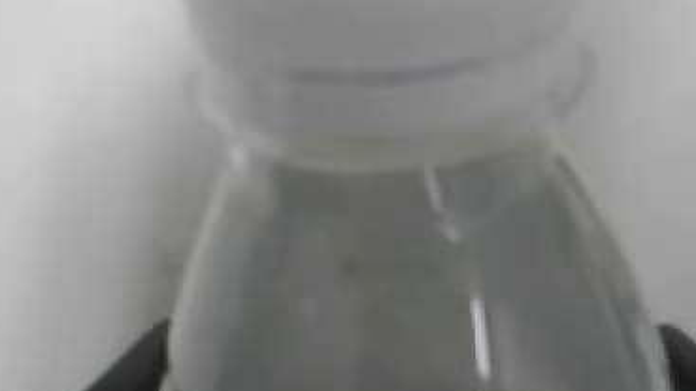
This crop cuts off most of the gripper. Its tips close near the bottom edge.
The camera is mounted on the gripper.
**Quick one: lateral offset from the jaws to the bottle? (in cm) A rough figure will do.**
right by 1cm

